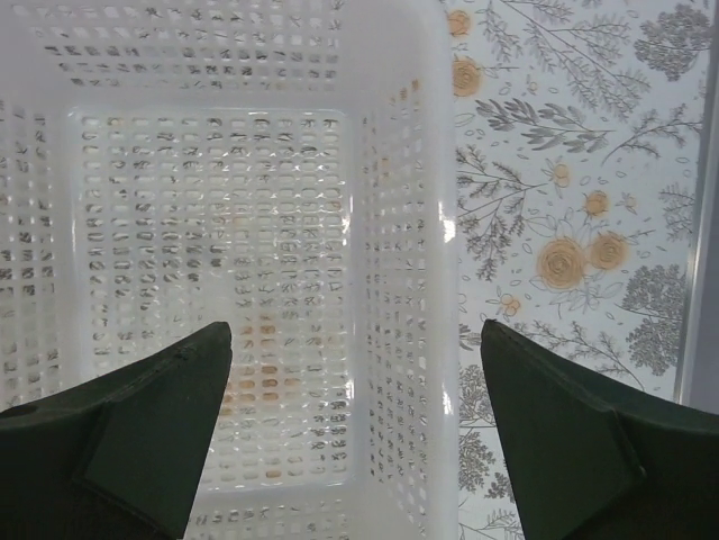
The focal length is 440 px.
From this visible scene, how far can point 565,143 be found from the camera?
0.34m

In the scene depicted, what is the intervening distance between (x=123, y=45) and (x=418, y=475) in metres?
0.29

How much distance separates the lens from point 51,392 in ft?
0.90

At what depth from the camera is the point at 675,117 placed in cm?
35.0

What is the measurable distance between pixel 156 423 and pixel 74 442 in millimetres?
28

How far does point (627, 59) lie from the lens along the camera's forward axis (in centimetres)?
34.2

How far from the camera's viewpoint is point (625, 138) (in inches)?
13.57

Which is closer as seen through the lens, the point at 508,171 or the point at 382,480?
the point at 382,480

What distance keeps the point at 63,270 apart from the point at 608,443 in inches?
12.39

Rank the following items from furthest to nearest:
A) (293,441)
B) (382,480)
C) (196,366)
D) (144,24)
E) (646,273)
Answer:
(646,273)
(293,441)
(382,480)
(144,24)
(196,366)

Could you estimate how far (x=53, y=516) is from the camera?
66mm

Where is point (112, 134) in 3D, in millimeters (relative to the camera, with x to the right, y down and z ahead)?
(-164, -93, 289)

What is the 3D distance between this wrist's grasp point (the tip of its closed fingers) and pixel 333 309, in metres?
0.17

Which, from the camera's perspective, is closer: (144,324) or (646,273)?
(144,324)

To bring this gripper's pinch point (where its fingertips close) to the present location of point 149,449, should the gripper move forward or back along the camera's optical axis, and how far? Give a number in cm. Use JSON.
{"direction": "back", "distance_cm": 5.8}

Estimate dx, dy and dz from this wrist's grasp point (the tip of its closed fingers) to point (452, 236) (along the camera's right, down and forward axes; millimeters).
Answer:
(47, -38, 70)

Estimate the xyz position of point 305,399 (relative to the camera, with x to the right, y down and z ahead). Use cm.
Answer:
(-3.9, 8.9, 31.5)

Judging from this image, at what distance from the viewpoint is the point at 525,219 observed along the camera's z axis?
33.7 cm

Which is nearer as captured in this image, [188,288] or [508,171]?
[188,288]

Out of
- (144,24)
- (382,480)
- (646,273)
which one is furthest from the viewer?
(646,273)

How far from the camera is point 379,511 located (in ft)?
0.97

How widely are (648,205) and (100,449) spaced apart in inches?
15.71

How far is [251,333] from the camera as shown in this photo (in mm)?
307

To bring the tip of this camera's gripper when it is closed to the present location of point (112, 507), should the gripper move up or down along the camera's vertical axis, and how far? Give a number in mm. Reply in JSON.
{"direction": "down", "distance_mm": 23}

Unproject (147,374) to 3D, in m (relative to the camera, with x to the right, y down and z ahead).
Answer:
(-0.046, 0.022, 0.096)

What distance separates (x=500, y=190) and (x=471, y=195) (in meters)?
0.02
